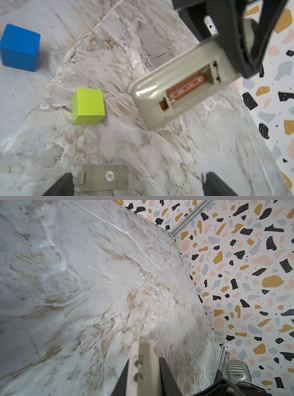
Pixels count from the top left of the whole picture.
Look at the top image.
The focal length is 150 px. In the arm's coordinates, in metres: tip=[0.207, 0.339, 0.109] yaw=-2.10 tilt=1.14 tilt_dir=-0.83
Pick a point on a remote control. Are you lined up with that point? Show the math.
Remote control: at (160, 100)
Spot straight below the gripper: (90, 189)
Offset right in the image: about 0.019 m
Offset up in the image: about 0.056 m
Image right, in the arm's axes = (cos(yaw), sin(yaw)) = (cos(-2.10), sin(-2.10)) = (-0.505, -0.863)
Image up, in the arm's axes = (-sin(yaw), cos(yaw)) = (0.863, -0.505)
Move = offset right * image right + offset up * image up = 0.019 * (-0.505, -0.863) + 0.056 * (0.863, -0.505) = (0.039, -0.045) m
New position = tip + move = (0.207, 0.339) + (0.039, -0.045) = (0.246, 0.294) m
Length of the move = sqrt(0.039^2 + (-0.045)^2) = 0.060 m
Lined up (within 0.02 m)? 0.060 >= 0.02, so no
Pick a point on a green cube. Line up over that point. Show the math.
Green cube: at (88, 105)
Spot straight below the gripper: (90, 189)
Offset right in the image: about -0.024 m
Offset up in the image: about 0.073 m
Image right, in the arm's axes = (cos(yaw), sin(yaw)) = (cos(-2.10), sin(-2.10)) = (-0.505, -0.863)
Image up, in the arm's axes = (-sin(yaw), cos(yaw)) = (0.863, -0.505)
Move = offset right * image right + offset up * image up = -0.024 * (-0.505, -0.863) + 0.073 * (0.863, -0.505) = (0.075, -0.016) m
New position = tip + move = (0.207, 0.339) + (0.075, -0.016) = (0.282, 0.323) m
Length of the move = sqrt(0.075^2 + (-0.016)^2) = 0.077 m
Already lined up (within 0.02 m)? 0.077 >= 0.02, so no
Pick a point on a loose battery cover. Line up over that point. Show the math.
Loose battery cover: at (105, 176)
Spot straight below the gripper: (90, 189)
Offset right in the image: about 0.015 m
Offset up in the image: about 0.012 m
Image right, in the arm's axes = (cos(yaw), sin(yaw)) = (cos(-2.10), sin(-2.10)) = (-0.505, -0.863)
Image up, in the arm's axes = (-sin(yaw), cos(yaw)) = (0.863, -0.505)
Move = offset right * image right + offset up * image up = 0.015 * (-0.505, -0.863) + 0.012 * (0.863, -0.505) = (0.003, -0.019) m
New position = tip + move = (0.207, 0.339) + (0.003, -0.019) = (0.210, 0.320) m
Length of the move = sqrt(0.003^2 + (-0.019)^2) = 0.019 m
Already lined up (within 0.02 m)? 0.019 < 0.02, so yes
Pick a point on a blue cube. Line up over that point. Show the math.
Blue cube: at (19, 46)
Spot straight below the gripper: (90, 189)
Offset right in the image: about -0.101 m
Offset up in the image: about 0.112 m
Image right, in the arm's axes = (cos(yaw), sin(yaw)) = (cos(-2.10), sin(-2.10)) = (-0.505, -0.863)
Image up, in the arm's axes = (-sin(yaw), cos(yaw)) = (0.863, -0.505)
Move = offset right * image right + offset up * image up = -0.101 * (-0.505, -0.863) + 0.112 * (0.863, -0.505) = (0.148, 0.031) m
New position = tip + move = (0.207, 0.339) + (0.148, 0.031) = (0.355, 0.370) m
Length of the move = sqrt(0.148^2 + 0.031^2) = 0.151 m
Already lined up (within 0.02 m)? 0.151 >= 0.02, so no
